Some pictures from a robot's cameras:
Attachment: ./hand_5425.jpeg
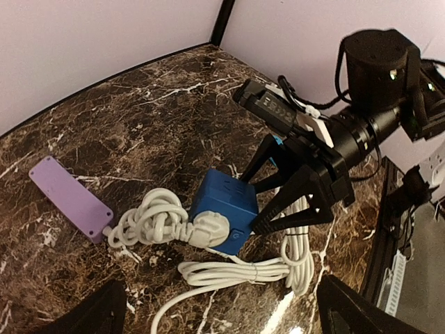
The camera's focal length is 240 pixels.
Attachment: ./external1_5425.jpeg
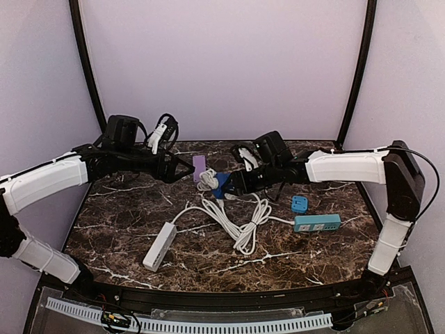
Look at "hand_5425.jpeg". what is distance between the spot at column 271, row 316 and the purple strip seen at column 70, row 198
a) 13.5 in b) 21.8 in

a) 13.5 in

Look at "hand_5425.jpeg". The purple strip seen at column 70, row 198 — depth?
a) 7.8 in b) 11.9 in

b) 11.9 in

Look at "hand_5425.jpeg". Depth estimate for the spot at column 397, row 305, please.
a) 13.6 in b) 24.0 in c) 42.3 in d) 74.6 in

a) 13.6 in

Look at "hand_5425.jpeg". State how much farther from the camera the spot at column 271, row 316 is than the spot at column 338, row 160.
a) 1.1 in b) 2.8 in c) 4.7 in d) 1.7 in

c) 4.7 in

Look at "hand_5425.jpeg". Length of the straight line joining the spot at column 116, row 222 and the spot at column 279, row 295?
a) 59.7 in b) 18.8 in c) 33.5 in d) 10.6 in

d) 10.6 in

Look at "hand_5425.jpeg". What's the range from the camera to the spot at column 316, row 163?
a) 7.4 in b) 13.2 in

a) 7.4 in

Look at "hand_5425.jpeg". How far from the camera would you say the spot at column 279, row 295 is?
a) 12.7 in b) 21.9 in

a) 12.7 in

